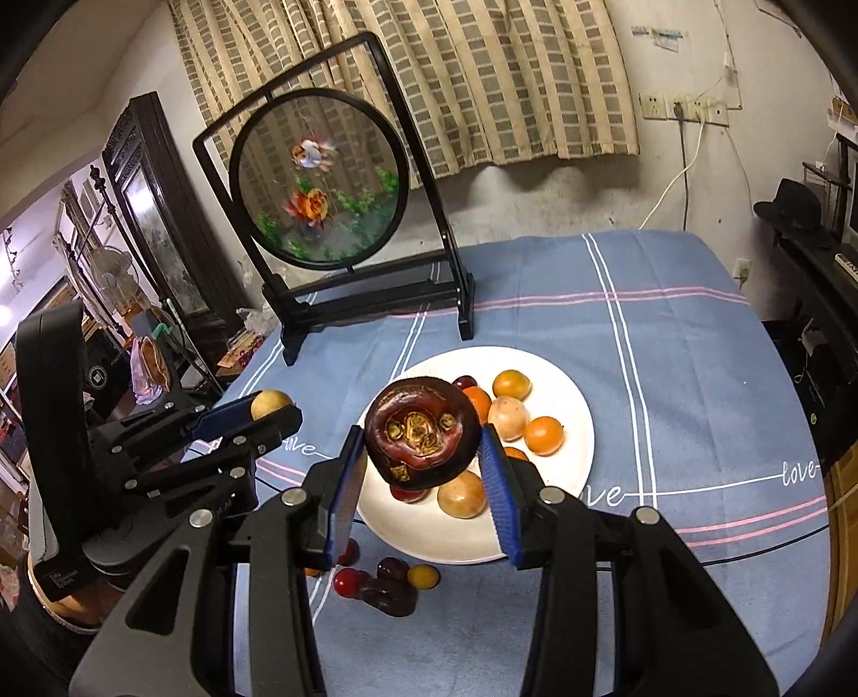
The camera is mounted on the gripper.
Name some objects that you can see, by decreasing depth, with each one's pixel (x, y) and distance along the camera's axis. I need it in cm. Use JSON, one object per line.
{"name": "round black framed screen", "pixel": [319, 178], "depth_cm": 41.6}
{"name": "orange fruit", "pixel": [511, 383], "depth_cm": 34.4}
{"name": "orange fruit", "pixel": [481, 401], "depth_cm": 33.7}
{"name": "brown onion", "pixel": [509, 417], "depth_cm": 31.2}
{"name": "orange fruit", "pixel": [544, 435], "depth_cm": 28.5}
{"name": "red cherry tomato", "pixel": [350, 556], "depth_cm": 28.0}
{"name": "white plate", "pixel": [421, 530], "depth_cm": 27.9}
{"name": "brown onion", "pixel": [464, 497], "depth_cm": 26.7}
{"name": "dark purple grape", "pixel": [391, 568], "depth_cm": 24.6}
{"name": "red cherry tomato", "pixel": [347, 583], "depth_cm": 24.3}
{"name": "dark purple grape", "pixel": [394, 598], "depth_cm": 22.0}

